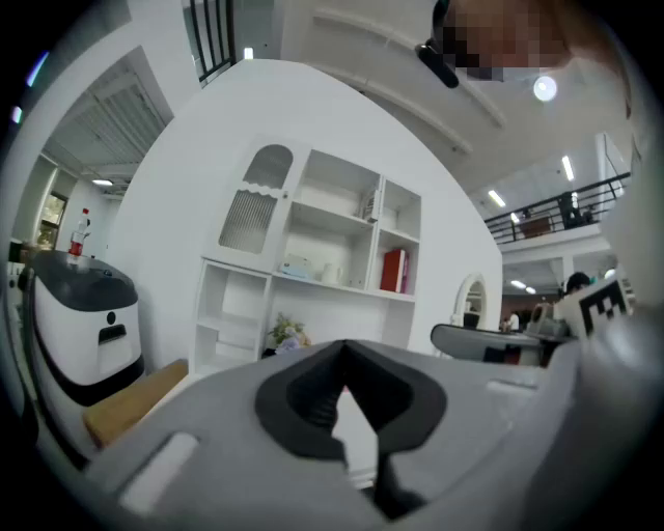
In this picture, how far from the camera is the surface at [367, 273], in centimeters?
About 69.7 centimeters
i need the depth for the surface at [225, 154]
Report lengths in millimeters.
About 773 millimeters
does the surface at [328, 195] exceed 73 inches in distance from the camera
Nope
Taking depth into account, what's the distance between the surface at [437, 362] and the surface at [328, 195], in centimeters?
About 100.3 centimeters
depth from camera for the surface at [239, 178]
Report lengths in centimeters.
About 56.9 centimeters
